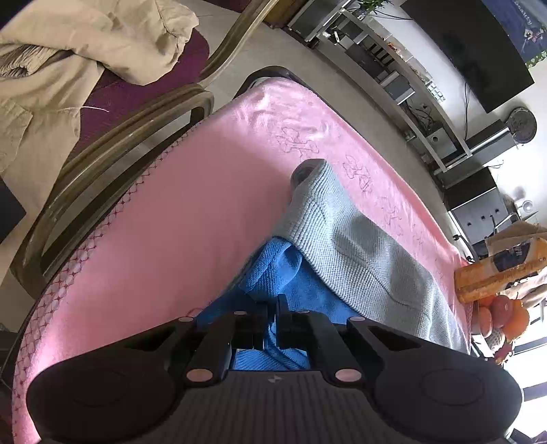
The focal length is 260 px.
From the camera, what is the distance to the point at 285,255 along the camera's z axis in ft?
0.558

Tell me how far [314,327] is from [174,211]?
0.141 metres

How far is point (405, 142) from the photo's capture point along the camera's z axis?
1960 millimetres

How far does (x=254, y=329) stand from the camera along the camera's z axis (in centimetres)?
10.0

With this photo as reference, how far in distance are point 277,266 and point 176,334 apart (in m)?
0.090

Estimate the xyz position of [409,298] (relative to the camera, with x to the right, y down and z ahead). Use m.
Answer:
(0.144, 0.063, 0.243)

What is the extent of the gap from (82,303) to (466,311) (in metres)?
0.704

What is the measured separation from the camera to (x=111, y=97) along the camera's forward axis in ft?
0.436

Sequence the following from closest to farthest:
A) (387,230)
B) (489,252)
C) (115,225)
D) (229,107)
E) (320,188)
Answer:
(115,225), (320,188), (229,107), (387,230), (489,252)

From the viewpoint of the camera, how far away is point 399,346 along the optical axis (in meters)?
0.075

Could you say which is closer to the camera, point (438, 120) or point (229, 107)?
point (229, 107)

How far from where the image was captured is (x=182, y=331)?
82mm

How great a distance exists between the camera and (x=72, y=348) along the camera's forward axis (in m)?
0.107

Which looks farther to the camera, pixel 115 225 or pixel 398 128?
pixel 398 128

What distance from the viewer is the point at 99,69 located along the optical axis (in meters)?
0.107

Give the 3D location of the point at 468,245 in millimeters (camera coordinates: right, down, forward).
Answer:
(1899, 44, 1977)

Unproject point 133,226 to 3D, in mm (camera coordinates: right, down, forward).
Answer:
(-101, -10, 161)

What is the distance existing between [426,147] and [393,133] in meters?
0.346

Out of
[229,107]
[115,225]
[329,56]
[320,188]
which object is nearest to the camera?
[115,225]

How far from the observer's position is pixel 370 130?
157.9cm

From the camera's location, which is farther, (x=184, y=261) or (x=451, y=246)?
(x=451, y=246)

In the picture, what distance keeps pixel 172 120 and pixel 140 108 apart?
0.137 feet

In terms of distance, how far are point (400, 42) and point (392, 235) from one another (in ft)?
6.859
